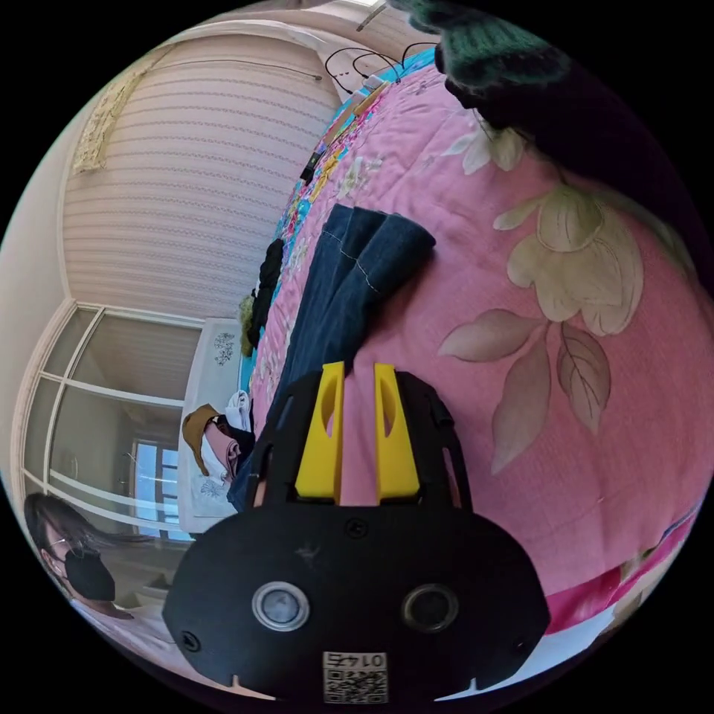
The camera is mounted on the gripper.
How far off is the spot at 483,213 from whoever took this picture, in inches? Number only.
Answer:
4.4
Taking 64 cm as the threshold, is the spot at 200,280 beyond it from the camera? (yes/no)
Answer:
Yes.
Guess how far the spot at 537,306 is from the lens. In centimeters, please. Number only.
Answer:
8.5
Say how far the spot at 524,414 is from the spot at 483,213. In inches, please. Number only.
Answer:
5.4
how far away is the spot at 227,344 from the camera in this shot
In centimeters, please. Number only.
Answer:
185.4
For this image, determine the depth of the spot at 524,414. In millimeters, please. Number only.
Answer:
85
